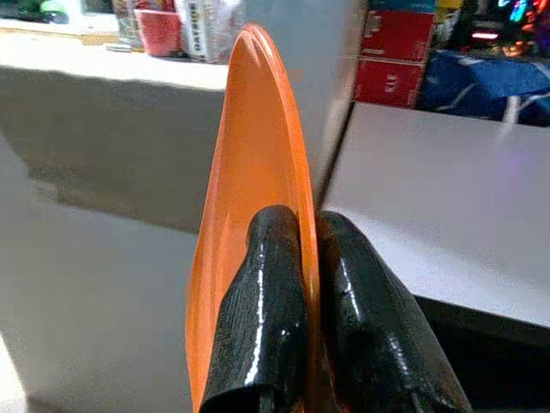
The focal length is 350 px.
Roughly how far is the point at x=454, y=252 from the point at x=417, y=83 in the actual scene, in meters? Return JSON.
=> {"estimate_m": 0.700}
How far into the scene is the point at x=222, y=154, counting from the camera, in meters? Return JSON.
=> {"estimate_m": 0.206}
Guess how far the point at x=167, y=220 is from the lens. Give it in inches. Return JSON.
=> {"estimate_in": 16.1}
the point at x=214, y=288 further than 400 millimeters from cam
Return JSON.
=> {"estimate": false}
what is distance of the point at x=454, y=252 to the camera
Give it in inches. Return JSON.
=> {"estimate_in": 9.3}
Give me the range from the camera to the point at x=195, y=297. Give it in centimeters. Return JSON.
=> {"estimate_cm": 23.0}
